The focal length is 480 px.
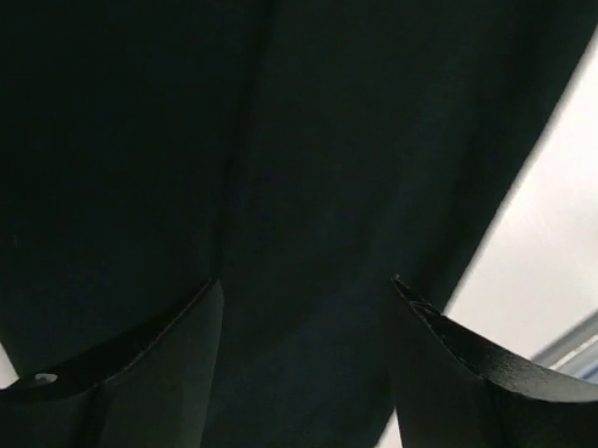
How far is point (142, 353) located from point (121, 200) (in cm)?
8.3

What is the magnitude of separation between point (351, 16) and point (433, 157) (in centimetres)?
7.1

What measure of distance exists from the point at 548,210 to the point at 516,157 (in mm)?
55

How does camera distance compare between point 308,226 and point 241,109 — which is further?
point 308,226

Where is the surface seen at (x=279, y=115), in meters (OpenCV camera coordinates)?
(-0.006, -0.036, 0.159)

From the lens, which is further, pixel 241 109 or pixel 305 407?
pixel 305 407

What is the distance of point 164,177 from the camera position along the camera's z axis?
160mm

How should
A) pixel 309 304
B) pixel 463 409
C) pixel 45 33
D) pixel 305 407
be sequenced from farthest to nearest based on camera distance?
pixel 305 407
pixel 309 304
pixel 45 33
pixel 463 409

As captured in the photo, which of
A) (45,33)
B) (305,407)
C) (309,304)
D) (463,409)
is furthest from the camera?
(305,407)

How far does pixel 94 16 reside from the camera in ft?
0.411

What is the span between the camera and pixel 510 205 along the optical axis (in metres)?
0.234

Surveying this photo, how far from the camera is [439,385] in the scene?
0.087 meters

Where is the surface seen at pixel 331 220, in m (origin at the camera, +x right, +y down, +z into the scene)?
(0.013, -0.001, 0.195)

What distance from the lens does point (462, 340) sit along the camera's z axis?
0.094 metres

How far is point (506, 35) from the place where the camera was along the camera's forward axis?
175 mm

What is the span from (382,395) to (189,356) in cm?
21.8

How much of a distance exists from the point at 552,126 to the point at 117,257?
191 millimetres

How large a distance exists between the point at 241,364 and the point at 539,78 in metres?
0.181

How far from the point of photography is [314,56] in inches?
5.96

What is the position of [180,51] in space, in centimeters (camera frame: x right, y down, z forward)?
(-3.4, -5.0, 13.8)

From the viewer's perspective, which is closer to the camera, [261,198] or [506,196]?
[261,198]

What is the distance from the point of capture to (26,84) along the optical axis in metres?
0.129

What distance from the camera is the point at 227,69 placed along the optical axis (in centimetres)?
14.6
